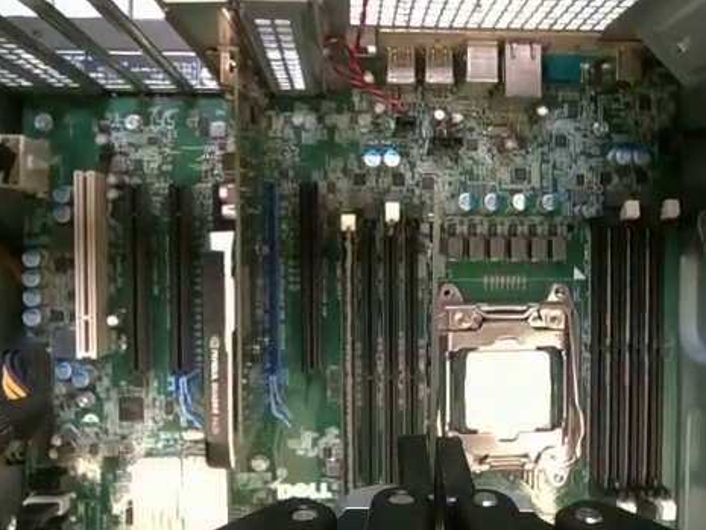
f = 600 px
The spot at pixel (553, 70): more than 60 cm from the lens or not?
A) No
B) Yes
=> A) No
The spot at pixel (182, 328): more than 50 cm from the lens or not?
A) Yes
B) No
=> B) No
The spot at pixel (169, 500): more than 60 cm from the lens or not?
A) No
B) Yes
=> A) No
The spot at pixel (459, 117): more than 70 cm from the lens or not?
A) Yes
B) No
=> B) No
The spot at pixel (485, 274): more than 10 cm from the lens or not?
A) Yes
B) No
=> A) Yes
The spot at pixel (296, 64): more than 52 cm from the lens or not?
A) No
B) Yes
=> A) No
